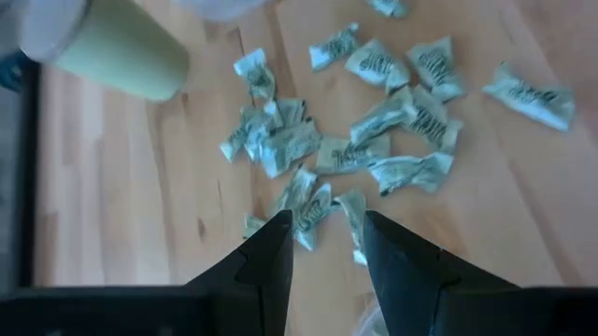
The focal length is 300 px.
to reach the small pale packet located at <545, 103> the gripper should move how much each direction in its frame
Tell me briefly.
The small pale packet located at <545, 103> is 0.143 m right, 0.031 m up and 0.096 m forward.
